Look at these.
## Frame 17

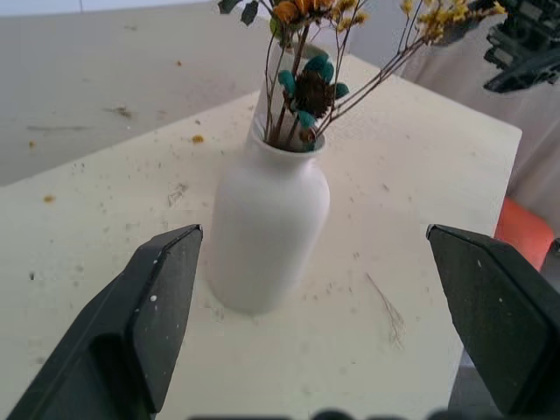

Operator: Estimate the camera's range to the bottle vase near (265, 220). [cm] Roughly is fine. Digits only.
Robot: 20
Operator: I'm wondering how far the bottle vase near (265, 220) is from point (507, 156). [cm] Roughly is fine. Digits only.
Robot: 56
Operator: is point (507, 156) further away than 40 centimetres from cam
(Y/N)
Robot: Y
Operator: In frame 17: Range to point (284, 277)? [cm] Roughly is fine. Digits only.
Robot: 24
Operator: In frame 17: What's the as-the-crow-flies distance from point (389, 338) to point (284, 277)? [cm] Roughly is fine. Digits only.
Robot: 11
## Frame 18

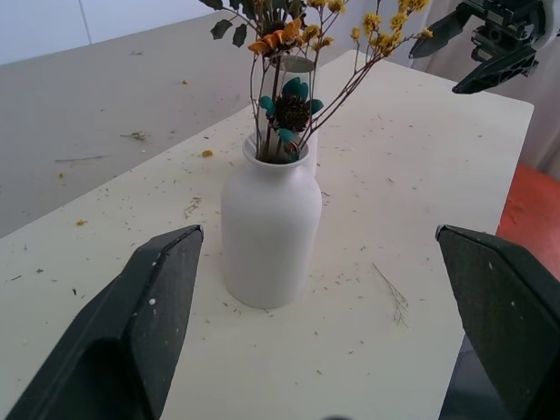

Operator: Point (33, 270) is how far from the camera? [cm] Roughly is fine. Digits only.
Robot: 31
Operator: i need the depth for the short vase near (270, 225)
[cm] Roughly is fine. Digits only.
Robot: 24
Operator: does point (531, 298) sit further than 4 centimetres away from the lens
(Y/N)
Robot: Y
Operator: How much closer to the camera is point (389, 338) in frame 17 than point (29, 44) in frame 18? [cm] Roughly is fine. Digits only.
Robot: 34
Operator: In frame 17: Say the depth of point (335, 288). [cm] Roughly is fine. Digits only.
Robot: 30
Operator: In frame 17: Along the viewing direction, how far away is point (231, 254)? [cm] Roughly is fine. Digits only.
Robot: 22
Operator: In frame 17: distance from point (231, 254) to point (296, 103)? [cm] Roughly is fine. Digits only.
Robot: 10
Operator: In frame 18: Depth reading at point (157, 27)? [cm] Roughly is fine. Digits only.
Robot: 81
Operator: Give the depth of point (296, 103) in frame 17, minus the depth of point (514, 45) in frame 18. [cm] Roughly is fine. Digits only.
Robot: -14
